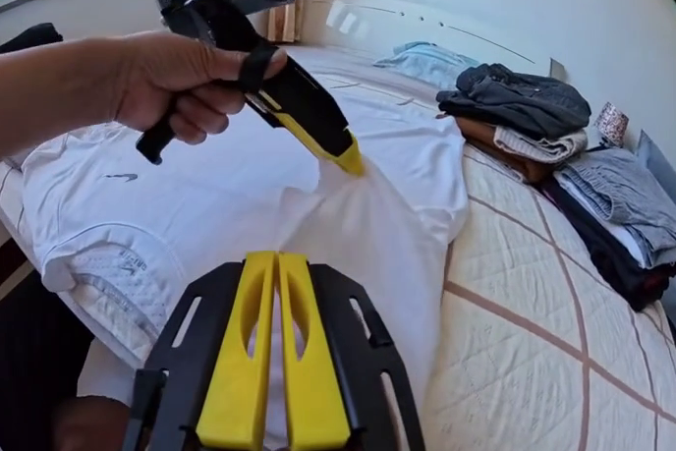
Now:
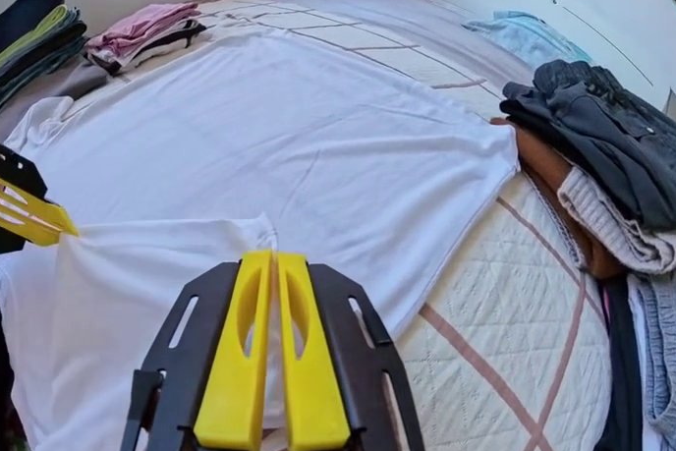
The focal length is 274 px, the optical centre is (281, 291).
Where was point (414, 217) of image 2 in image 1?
[432, 162]
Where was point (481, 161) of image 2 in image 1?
[443, 138]
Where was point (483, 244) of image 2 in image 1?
[470, 172]
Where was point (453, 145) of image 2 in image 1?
[424, 133]
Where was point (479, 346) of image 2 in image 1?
[500, 209]
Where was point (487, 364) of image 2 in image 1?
[509, 216]
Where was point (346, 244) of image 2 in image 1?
[413, 172]
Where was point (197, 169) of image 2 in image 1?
[295, 143]
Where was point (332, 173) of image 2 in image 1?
[379, 145]
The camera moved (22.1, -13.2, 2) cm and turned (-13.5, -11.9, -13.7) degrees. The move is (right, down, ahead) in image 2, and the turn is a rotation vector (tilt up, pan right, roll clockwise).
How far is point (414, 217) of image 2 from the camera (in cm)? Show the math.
Same point in image 1: (432, 162)
Lens distortion: too large to triangulate
Depth by eye ≈ 22.7 cm
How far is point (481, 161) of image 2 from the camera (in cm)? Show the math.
Same point in image 1: (443, 138)
Lens distortion: too large to triangulate
Depth by eye ≈ 27.0 cm
